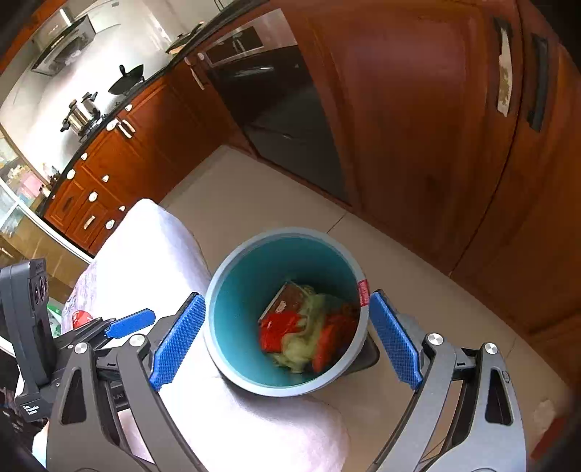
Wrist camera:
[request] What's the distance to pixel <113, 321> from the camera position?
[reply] 175 mm
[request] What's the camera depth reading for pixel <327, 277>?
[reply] 366 mm
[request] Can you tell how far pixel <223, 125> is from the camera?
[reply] 1062 mm
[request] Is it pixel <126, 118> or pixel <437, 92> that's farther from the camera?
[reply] pixel <126, 118>
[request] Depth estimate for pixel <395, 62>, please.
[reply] 207 mm
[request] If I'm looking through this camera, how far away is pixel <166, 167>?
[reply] 1238 mm
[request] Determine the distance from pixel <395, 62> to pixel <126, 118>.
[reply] 1350 mm
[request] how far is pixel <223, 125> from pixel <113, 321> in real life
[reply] 1126 mm
